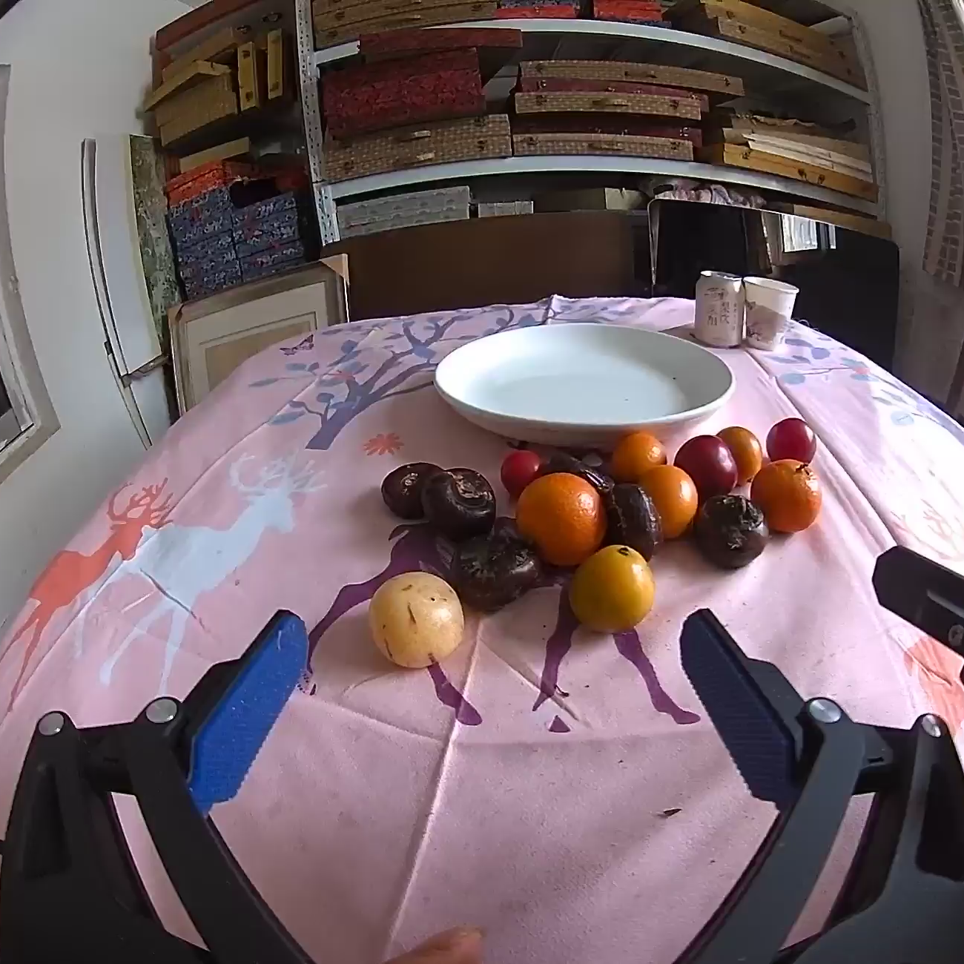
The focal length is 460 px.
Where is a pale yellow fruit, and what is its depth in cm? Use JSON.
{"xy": [416, 620], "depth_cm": 17.6}
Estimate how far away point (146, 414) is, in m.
1.159
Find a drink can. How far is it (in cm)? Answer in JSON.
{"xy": [720, 308], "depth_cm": 47.4}
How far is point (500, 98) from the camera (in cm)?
94.7
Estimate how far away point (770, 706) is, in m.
0.065
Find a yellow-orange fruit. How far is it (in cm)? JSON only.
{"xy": [611, 588], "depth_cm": 17.9}
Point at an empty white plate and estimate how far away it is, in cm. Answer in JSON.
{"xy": [585, 383], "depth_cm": 40.7}
